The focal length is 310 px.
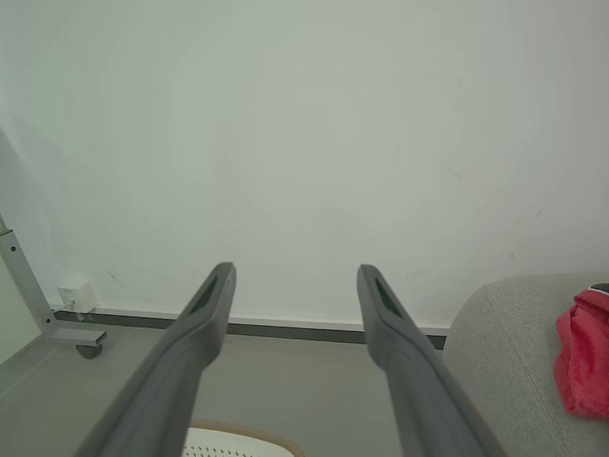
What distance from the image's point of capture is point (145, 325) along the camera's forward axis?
36.52 inches

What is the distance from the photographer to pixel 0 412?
0.665 metres

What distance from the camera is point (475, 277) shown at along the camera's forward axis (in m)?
0.668

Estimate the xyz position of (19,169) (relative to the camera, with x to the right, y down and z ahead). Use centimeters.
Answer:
(-78.4, -16.5, 82.1)

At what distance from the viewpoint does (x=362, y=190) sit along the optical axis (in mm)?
652

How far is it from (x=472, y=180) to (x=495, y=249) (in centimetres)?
15.8

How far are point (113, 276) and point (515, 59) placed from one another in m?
1.075

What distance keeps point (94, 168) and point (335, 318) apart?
0.719 metres

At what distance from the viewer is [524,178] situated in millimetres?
579

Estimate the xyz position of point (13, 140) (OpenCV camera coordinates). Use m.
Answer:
(-0.771, -0.234, 0.790)

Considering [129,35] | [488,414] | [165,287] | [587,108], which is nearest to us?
[488,414]

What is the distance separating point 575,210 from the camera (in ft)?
1.898

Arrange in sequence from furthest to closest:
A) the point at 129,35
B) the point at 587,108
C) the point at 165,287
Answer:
1. the point at 165,287
2. the point at 129,35
3. the point at 587,108

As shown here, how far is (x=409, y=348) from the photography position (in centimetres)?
7.2

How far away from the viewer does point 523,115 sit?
54.5 centimetres

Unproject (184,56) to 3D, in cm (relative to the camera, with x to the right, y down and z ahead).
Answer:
(-24.0, -34.1, 63.0)

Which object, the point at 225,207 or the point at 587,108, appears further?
the point at 225,207

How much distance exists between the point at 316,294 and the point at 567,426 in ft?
1.881

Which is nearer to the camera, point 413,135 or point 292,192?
point 413,135

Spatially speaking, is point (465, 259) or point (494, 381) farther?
point (465, 259)

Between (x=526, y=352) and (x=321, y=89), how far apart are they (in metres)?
0.527

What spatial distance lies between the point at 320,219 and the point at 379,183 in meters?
0.149

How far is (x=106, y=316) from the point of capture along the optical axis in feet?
3.063
